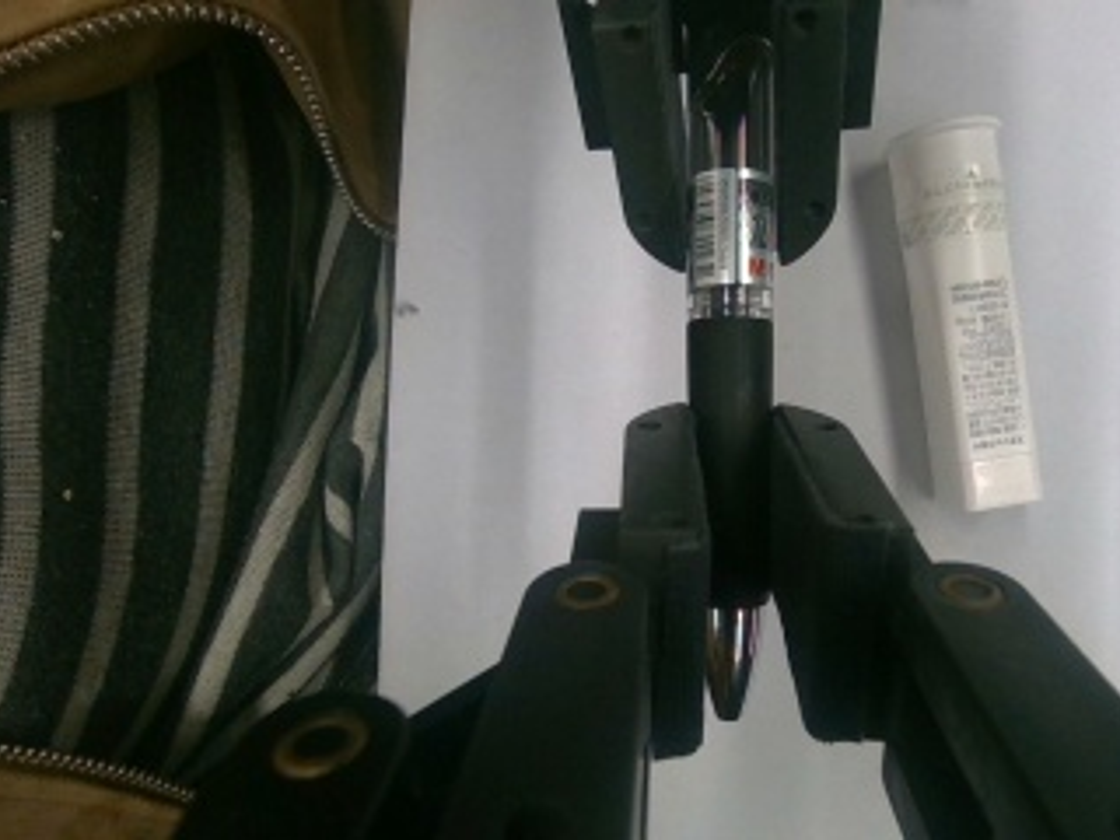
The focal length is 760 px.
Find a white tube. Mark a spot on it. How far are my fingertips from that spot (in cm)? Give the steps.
Where the fingertips would meet: at (708, 464), depth ≈ 11.2 cm
White tube: at (943, 155), depth ≈ 16.8 cm
Ahead = object depth − fingertip depth = 16.8 − 11.2 = 5.6 cm
Right of the fingertips ≈ 5.7 cm
Down from the fingertips ≈ -6.5 cm
Distance = √(ahead² + right² + down²) = √(5.6² + 5.7² + (-6.5)²) = 10.3 cm
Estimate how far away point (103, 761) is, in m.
0.200
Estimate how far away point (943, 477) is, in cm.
18.2
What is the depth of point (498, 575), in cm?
18.9
